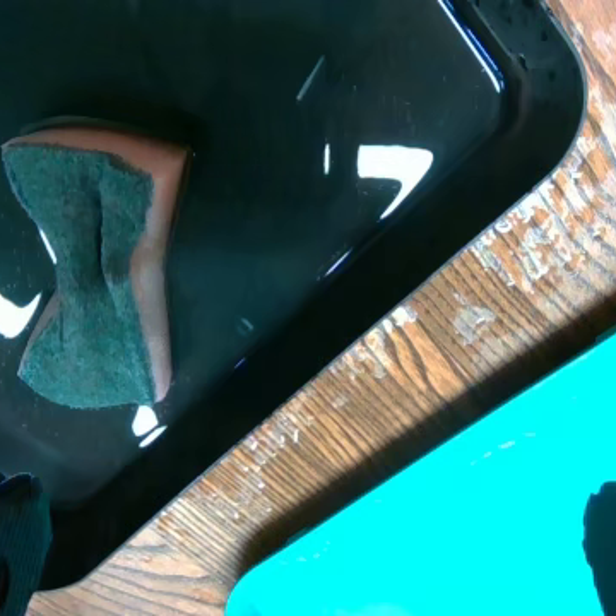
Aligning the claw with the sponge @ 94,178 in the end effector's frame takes 0.065 metres left and 0.036 metres up.
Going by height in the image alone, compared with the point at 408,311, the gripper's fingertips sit lower.
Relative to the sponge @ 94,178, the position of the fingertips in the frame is lower.
